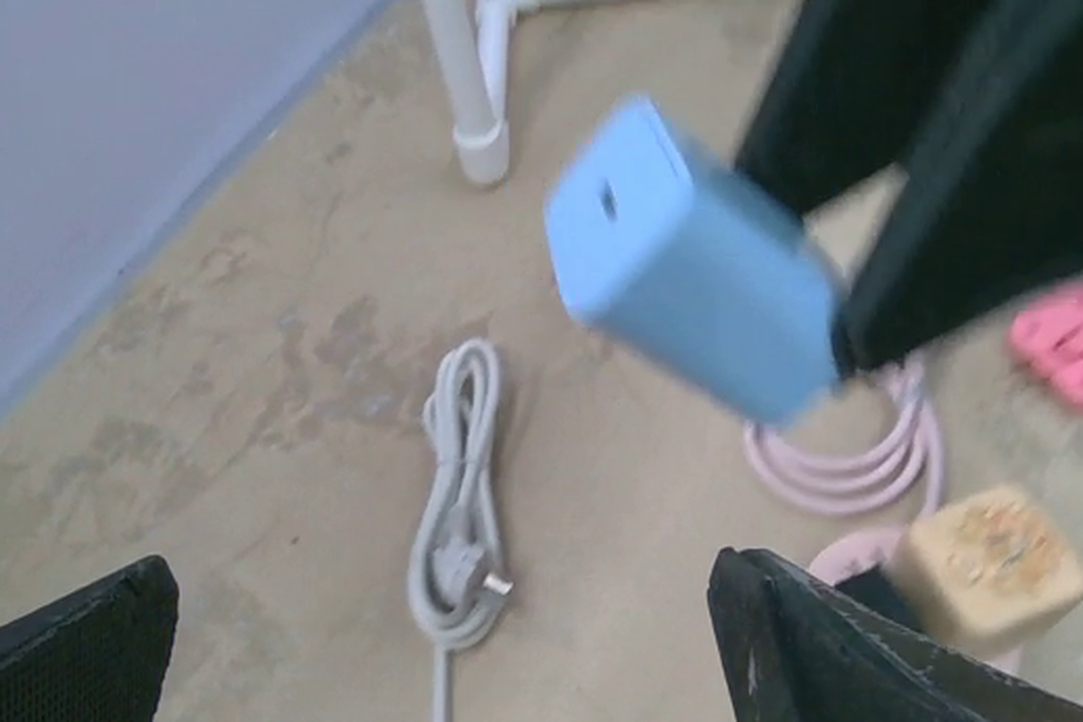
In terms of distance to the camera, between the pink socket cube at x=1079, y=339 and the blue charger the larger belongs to the pink socket cube.
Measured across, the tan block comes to 66 millimetres.
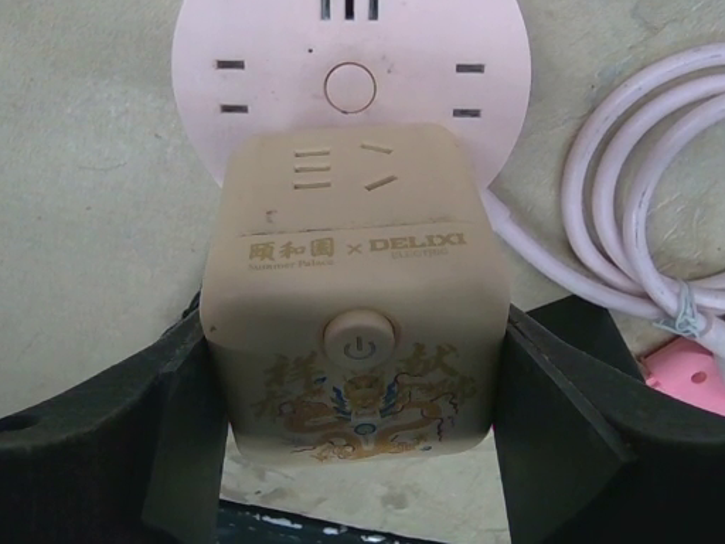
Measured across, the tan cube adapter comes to 54 millimetres.
